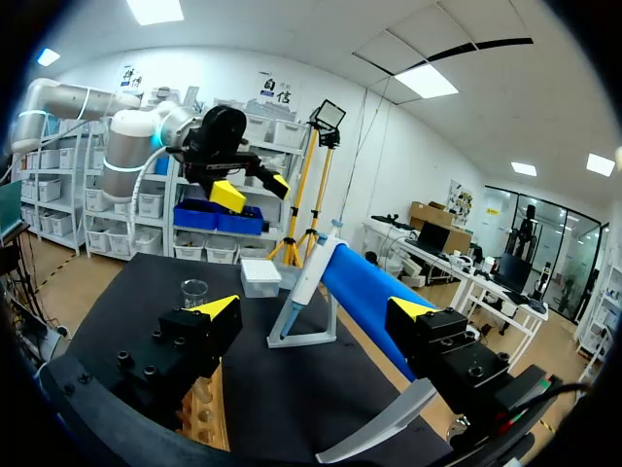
1. Taking point (288,105) as the reference, how far behind it is point (400,214) in depth?
a) 2.13 m
b) 1.06 m
b) 1.06 m
2. Report the depth value at point (377,81).
a) 1.18 m
b) 3.64 m
c) 6.39 m
d) 2.07 m
d) 2.07 m
3. How far is point (379,114) from me, looking through this camera?
a) 2.55 m
b) 1.35 m
a) 2.55 m
4. need distance point (400,214) to point (299,321)
a) 3.06 m
b) 4.74 m
a) 3.06 m
5. If I'm looking through this camera, how far away is point (447,169)?
a) 1.10 m
b) 1.93 m
c) 5.93 m
d) 3.38 m
d) 3.38 m
6. Could you tell me how far apart point (379,114) and point (377,81) really are?
a) 0.55 m
b) 1.18 m
c) 0.26 m
a) 0.55 m
7. what is distance of point (348,91) to the camera
a) 2.29 m
b) 1.21 m
a) 2.29 m
8. Point (299,321): more than 1 m from the lens or not?
a) No
b) Yes
a) No
